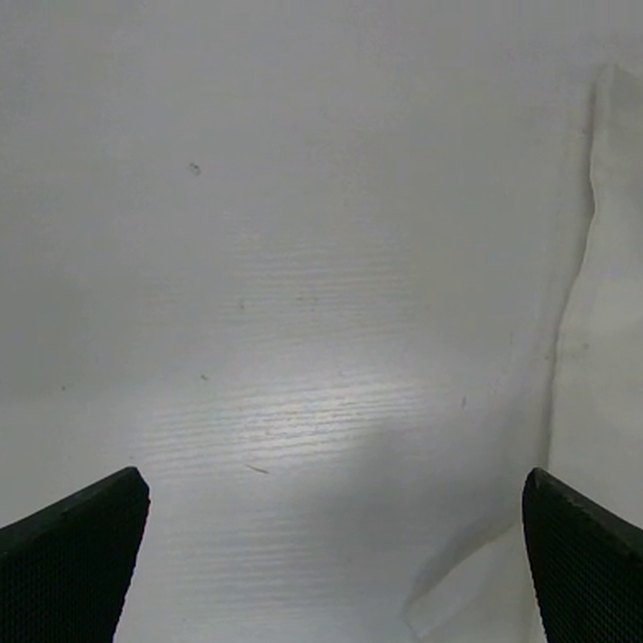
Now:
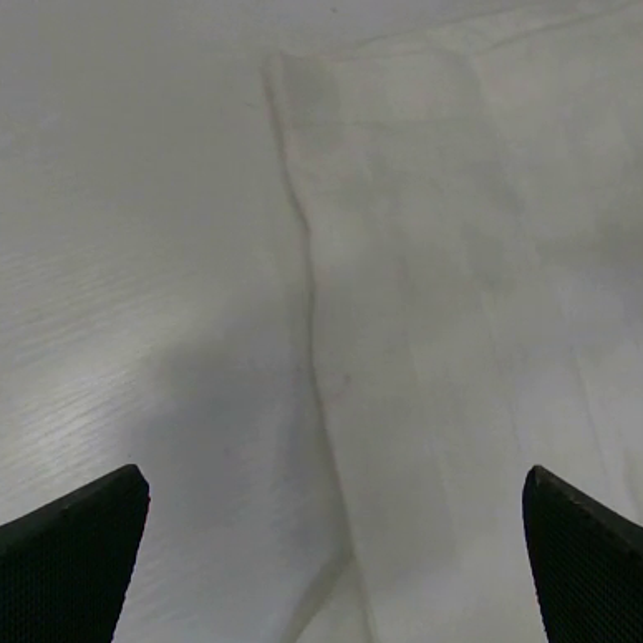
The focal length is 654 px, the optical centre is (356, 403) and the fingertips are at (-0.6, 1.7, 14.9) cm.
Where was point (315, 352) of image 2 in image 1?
[564, 318]
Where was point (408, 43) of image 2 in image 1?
out of view
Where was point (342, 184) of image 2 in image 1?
[633, 181]
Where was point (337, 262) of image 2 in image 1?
[609, 244]
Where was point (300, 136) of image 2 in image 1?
[609, 135]
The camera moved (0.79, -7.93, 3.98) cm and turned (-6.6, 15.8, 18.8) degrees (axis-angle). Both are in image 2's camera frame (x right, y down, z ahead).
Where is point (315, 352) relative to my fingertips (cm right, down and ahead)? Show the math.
Match in image 1: (564, 318)
Lens distortion: small
Corrected for the turn = (564, 318) rotated by (6.6, -15.8, -18.8) degrees = (333, 213)
Parallax in y = 213 - 352 = -139 px
Pixels from centre = 213 - 403 = -190 px
Depth = (focal length * move down - pixels from centre * move ahead) / parallax = (654 * (-7.93) - (-190) * 3.98) / (-139) = (-5186.22 - (-756.2)) / (-139) = -4430.02 / (-139) = 31.9 cm
Right of the camera = (x - centre x) * depth / focal length = (315 - 356) * 31.9 / 654 = -2.0 cm
Down from the camera = (y - centre y) * depth / focal length = (352 - 403) * 31.9 / 654 = -2.5 cm
From the fingertips = (right, down, depth) - fingertips = (-2.0, -2.5, 31.9) - (-0.6, 1.7, 14.9) = (-1.4, -4.2, 17.0) cm
Between the fingers? no
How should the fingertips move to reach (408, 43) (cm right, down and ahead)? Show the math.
Match in image 1: out of view, so can't triangulate
Estimated depth ≈ 31.9 cm
Right of the camera ≈ 2.6 cm
Down from the camera ≈ -17.8 cm
From the fingertips = (right, down, depth) - fingertips = (2.6, -17.8, 31.9) - (-0.6, 1.7, 14.9) = (3.2, -19.5, 17.0) cm
Between the fingers? no
